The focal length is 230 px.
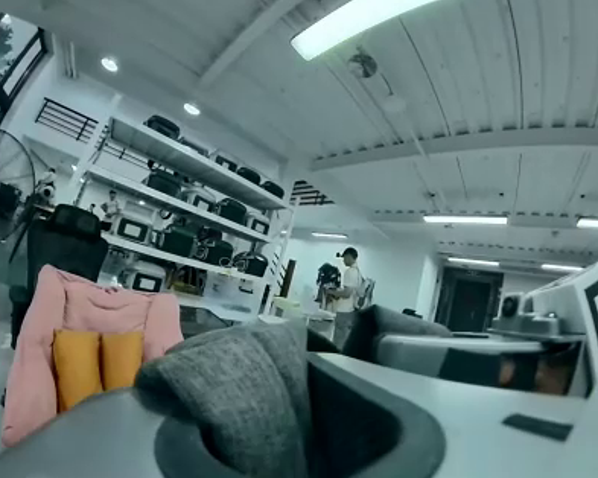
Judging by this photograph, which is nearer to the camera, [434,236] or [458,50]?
[458,50]

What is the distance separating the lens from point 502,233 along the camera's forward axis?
373.5 cm

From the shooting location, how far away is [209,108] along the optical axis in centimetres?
230.0

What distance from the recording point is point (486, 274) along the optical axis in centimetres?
498.6

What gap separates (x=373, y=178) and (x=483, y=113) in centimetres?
191.4

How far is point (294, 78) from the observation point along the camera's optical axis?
6.506ft

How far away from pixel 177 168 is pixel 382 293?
4683 mm

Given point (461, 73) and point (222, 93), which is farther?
point (222, 93)

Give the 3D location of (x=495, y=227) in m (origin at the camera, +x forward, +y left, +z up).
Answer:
(3.639, -3.741, 0.221)

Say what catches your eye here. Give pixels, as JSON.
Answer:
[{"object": "pink seat", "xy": [50, 308]}]

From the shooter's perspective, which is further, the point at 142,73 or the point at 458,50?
the point at 142,73

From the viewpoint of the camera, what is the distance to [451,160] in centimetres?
244.0

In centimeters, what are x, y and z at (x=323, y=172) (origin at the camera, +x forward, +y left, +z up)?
(358.5, -38.9, 105.8)

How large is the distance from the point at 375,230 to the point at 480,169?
300.3cm

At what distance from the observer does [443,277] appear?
5.54 metres

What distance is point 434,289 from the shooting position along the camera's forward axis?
5.18 m

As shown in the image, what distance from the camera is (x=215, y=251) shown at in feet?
6.86

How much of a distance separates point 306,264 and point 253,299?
3.64 meters
